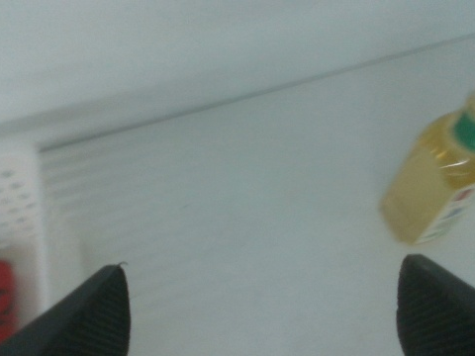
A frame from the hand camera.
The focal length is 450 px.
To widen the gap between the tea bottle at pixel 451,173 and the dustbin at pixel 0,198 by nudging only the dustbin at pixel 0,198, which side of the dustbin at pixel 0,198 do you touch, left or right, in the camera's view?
right

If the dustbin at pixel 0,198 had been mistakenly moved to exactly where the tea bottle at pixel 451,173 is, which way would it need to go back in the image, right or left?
left

